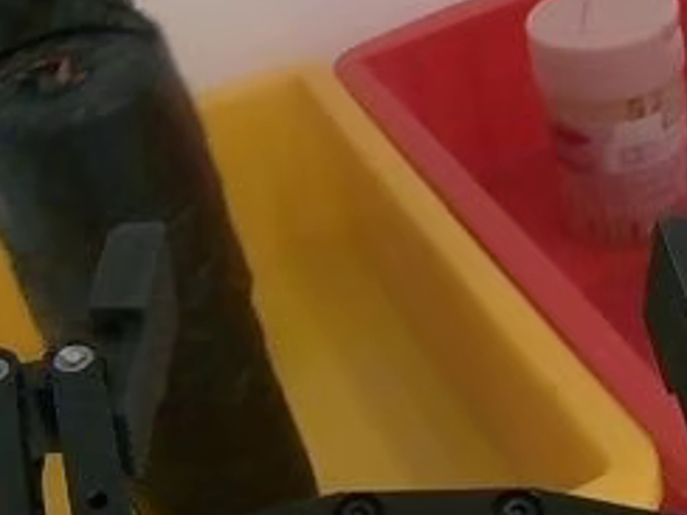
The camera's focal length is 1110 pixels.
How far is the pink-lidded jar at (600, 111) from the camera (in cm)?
38.4
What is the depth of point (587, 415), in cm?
24.7
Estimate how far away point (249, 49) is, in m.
0.443
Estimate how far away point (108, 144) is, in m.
0.221
